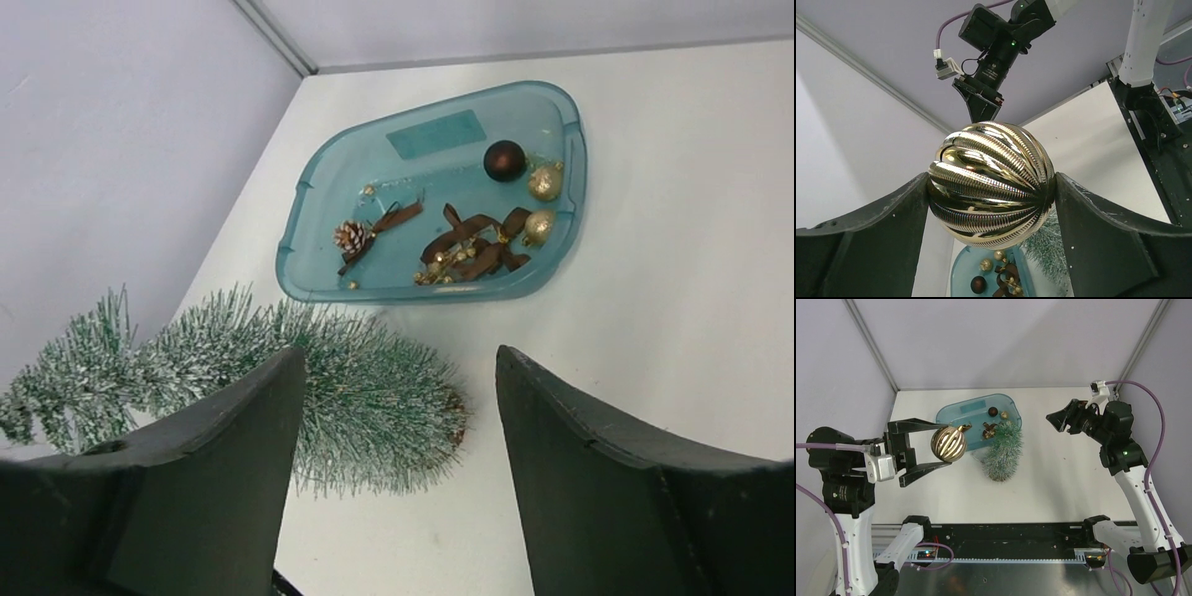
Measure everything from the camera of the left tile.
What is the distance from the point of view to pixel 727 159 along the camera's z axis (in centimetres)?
45.8

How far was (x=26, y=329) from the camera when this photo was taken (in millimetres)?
724

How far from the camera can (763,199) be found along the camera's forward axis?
0.43 metres

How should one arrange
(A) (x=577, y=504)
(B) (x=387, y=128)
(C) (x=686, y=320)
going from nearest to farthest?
(A) (x=577, y=504)
(C) (x=686, y=320)
(B) (x=387, y=128)

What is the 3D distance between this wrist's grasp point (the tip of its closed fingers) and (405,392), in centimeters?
21.3

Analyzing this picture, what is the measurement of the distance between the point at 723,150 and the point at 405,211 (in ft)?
1.16

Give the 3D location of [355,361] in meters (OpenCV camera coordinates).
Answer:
(-0.030, 0.039, 0.309)

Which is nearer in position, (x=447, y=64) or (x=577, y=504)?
(x=577, y=504)

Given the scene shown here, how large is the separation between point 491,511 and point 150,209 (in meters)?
0.71

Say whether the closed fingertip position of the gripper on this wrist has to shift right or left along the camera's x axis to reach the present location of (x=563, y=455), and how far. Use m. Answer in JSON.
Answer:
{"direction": "right", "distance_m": 0.030}

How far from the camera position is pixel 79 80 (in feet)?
2.26

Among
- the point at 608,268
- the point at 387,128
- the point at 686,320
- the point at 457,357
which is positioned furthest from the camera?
the point at 387,128

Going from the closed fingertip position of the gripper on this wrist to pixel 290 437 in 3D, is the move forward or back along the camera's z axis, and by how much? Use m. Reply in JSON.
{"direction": "back", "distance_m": 0.020}

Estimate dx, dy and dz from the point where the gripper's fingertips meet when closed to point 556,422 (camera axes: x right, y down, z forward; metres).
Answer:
(0.030, 0.005, -0.061)

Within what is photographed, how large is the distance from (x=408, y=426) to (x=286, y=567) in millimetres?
294

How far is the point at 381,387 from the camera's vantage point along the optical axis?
0.34 metres

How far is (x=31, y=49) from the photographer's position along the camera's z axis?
2.108ft

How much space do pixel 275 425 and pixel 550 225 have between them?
1.420 feet

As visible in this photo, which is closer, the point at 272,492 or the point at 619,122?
the point at 272,492

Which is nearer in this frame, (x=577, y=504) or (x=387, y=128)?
(x=577, y=504)

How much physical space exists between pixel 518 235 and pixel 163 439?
49.8 cm

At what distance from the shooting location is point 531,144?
1.821ft

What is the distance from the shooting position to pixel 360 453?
346 millimetres

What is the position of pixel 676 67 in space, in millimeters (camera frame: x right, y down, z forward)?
(300, -256, 525)

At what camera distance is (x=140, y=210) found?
797mm

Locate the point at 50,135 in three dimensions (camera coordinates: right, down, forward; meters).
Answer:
(-0.500, -0.235, 0.681)

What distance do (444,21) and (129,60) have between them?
1.562 feet
